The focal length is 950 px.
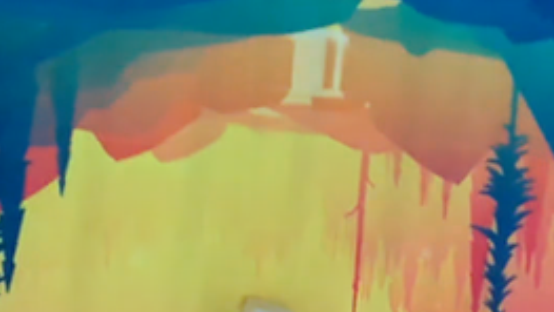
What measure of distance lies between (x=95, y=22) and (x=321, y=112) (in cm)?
9.5

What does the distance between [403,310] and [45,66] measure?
0.568ft

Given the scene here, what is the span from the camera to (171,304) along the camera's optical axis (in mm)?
382

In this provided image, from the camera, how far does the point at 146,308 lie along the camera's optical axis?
1.252 feet

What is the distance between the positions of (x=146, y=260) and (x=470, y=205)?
0.437 ft

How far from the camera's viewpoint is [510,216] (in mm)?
386

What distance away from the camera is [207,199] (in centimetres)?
38.1

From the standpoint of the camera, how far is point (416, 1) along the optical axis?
38.2 cm

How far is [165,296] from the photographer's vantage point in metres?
0.382

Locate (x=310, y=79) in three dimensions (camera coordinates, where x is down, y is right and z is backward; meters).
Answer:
(-0.030, 0.013, -0.381)

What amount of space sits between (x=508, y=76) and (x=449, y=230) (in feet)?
0.216

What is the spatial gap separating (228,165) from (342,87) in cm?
5.5

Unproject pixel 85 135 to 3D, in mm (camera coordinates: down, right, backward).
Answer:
(-8, -76, -379)

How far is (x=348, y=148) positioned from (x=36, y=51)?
0.420ft

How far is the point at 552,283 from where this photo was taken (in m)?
0.387

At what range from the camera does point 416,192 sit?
1.261ft

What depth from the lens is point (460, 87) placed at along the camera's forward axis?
383 mm

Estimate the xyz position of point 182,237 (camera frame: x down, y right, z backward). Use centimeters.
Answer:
(3.3, -3.8, -38.1)
